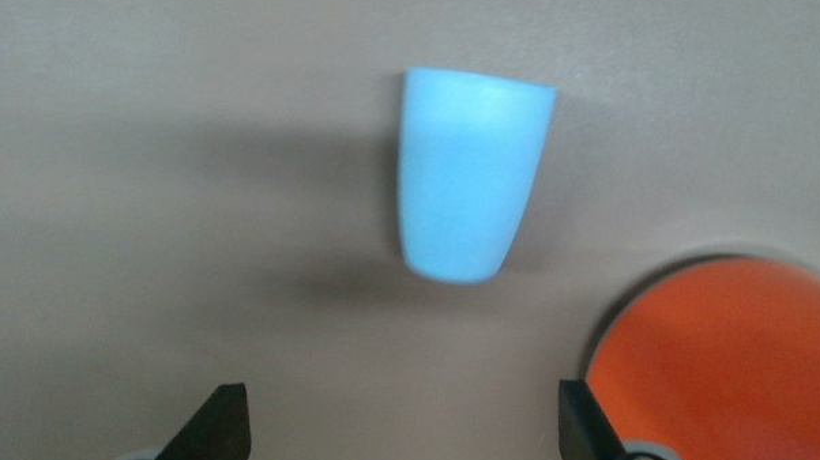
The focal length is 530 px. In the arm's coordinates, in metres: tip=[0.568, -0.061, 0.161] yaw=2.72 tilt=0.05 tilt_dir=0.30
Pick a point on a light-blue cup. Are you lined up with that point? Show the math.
Light-blue cup: at (473, 129)
Going straight down, the gripper lands at: (425, 280)
Gap right in the image ≈ 0.024 m
Gap up in the image ≈ 0.078 m
Image right, in the arm's axes = (cos(yaw), sin(yaw)) = (cos(2.72), sin(2.72)) = (-0.912, 0.409)
Image up, in the arm's axes = (-sin(yaw), cos(yaw)) = (-0.409, -0.912)
Move = gap right × image right + gap up × image up = 0.024 × (-0.912, 0.409) + 0.078 × (-0.409, -0.912) = (-0.054, -0.061) m
New position = tip + move = (0.568, -0.061) + (-0.054, -0.061) = (0.514, -0.122) m
Distance to move = √((-0.054)² + (-0.061)²) = 0.081 m
Lined up (within 0.02 m)? 0.081 ≥ 0.02, so no
